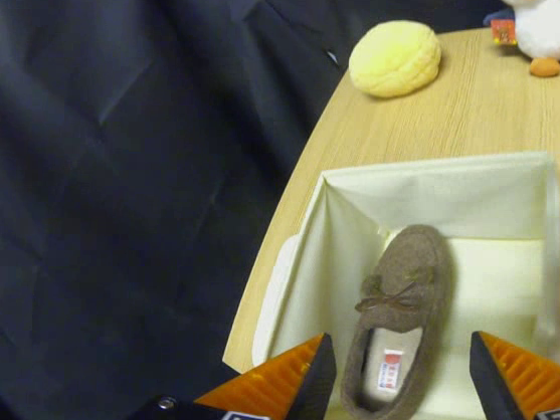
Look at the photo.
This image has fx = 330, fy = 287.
- Guess how far the open storage box seen at x=446, y=185 is from the lens. Give it in millimeters. Return JSON.
- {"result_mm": 234}
- If you stretched a string from the surface at x=523, y=379 straight to the open storage box seen at x=446, y=185, how long would it be? Give it in millimeters. Return JSON.
- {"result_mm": 190}
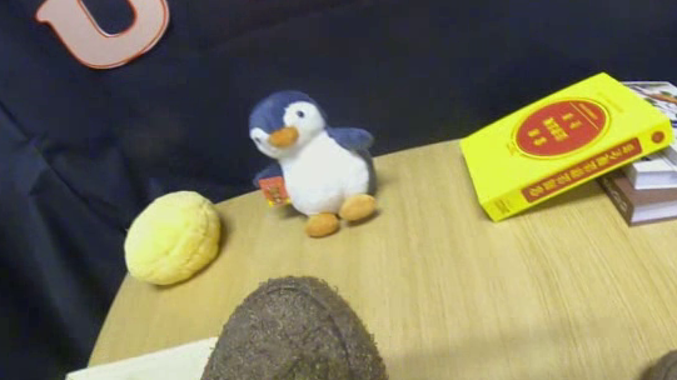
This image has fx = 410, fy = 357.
- Guess how far the counter seen at x=524, y=313 is from the lens. Give it in millimeters. Return JSON.
- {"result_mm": 351}
- If you stretched a string from the counter seen at x=524, y=313 straight to the surface at x=258, y=31, how long would it be? Give it in millimeters. Return JSON.
- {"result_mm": 646}
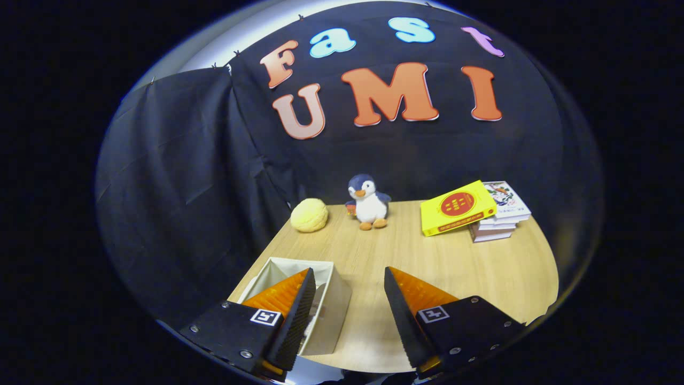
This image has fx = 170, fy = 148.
- Guess how far the penguin seen at x=367, y=202 is from the lens. Give it in millimeters. Return JSON.
- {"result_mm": 632}
- If you stretched a string from the table seen at x=481, y=267 straight to the box seen at x=326, y=305, how long would it be? Give it in millimeters. Return JSON.
- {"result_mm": 420}
